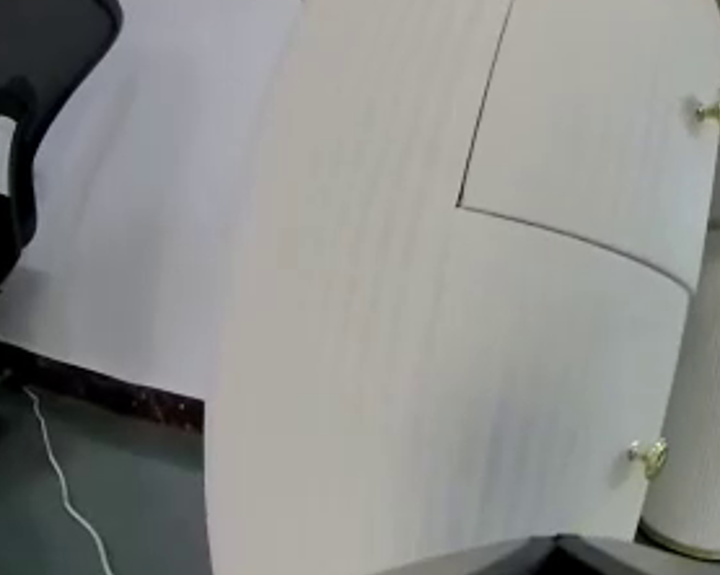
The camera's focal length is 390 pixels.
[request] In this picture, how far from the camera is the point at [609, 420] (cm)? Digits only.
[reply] 16.4
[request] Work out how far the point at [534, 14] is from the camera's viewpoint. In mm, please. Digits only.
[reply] 163
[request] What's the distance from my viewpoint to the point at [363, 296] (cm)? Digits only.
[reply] 18.1
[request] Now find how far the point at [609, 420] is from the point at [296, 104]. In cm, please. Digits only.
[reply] 23.3
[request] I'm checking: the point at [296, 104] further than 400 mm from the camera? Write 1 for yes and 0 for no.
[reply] 0
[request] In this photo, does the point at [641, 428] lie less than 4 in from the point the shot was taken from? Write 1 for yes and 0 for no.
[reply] 0
